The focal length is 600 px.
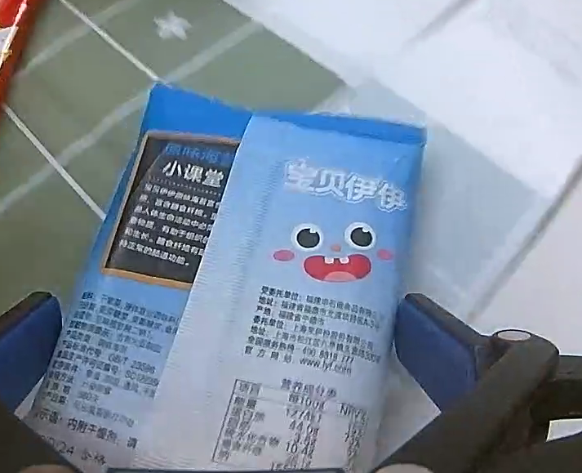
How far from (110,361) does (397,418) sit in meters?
0.08

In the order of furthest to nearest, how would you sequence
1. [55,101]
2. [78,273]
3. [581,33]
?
[581,33]
[55,101]
[78,273]

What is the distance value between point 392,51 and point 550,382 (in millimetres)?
172

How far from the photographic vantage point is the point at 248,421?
127 mm

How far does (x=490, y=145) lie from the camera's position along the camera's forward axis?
210 millimetres

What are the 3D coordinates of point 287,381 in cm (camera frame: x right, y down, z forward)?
(0.0, 3.2, 13.1)

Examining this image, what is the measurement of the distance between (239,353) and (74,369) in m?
0.04

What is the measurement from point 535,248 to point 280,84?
0.355 feet

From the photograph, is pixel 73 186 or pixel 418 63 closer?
pixel 73 186

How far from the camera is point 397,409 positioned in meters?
0.16

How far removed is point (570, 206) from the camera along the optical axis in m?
0.20

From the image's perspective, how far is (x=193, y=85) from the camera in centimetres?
21.6

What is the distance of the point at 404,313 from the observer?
0.13m

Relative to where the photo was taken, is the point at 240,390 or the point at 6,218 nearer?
the point at 240,390

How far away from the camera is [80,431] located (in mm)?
124

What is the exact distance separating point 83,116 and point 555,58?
19.1 cm

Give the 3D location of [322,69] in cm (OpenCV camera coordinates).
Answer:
(1.3, -6.2, 22.3)

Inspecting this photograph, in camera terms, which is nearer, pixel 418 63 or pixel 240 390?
pixel 240 390

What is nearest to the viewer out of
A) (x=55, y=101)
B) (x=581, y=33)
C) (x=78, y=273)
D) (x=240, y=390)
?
(x=240, y=390)

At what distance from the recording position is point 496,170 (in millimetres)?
205

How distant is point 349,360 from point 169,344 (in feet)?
0.13

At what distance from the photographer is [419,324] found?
12.4 cm

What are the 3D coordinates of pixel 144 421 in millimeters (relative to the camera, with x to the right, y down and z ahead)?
(-31, 41, 126)
